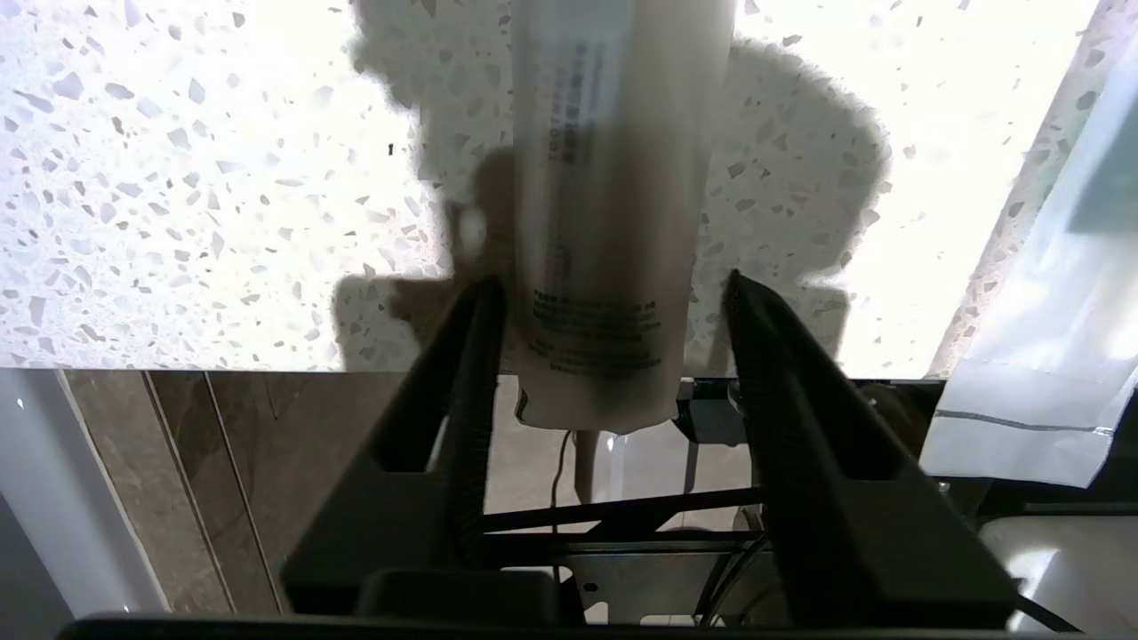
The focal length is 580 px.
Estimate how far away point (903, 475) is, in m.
0.084
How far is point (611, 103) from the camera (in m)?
0.105
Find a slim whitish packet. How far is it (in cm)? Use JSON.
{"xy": [605, 223], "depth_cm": 11.4}
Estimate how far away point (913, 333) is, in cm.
13.0
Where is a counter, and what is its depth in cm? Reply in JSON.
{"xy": [179, 178], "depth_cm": 11.7}
